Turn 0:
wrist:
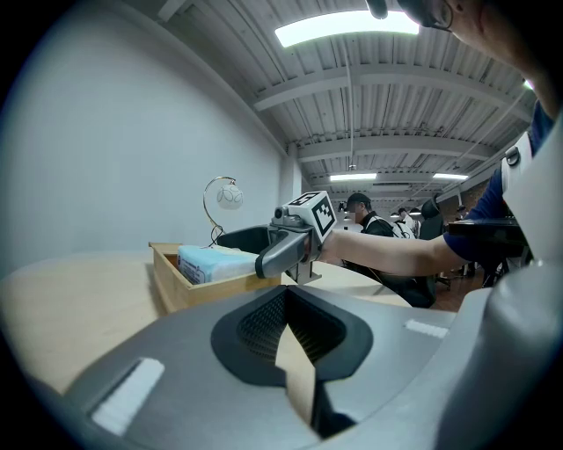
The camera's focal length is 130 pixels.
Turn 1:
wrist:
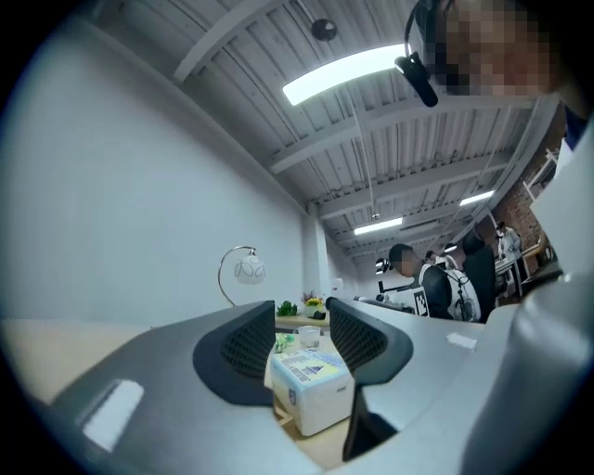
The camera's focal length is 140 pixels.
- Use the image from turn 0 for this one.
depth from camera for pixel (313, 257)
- 0.20 metres
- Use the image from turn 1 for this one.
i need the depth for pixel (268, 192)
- 2.10 metres
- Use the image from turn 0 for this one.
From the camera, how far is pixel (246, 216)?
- 1.82 metres
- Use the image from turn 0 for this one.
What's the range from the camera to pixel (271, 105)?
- 1.62 metres
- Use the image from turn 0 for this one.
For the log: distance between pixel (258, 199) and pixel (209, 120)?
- 1.26 metres
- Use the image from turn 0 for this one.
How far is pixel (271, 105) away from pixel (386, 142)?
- 2.36 metres
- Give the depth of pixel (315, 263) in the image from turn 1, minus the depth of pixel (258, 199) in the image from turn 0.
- 0.51 metres
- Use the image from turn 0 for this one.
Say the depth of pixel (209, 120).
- 1.16 metres
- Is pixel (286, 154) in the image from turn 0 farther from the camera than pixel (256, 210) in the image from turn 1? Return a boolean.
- true
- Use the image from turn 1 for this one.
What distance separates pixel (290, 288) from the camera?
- 2.01 metres
